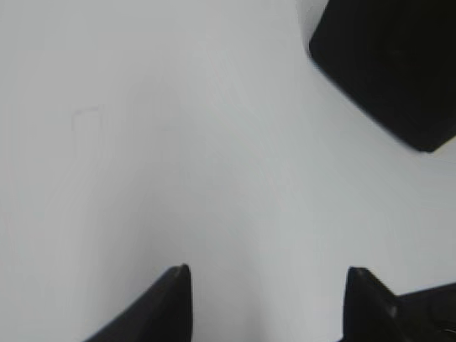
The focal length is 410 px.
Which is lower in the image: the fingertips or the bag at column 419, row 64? the fingertips
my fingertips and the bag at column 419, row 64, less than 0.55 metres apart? yes
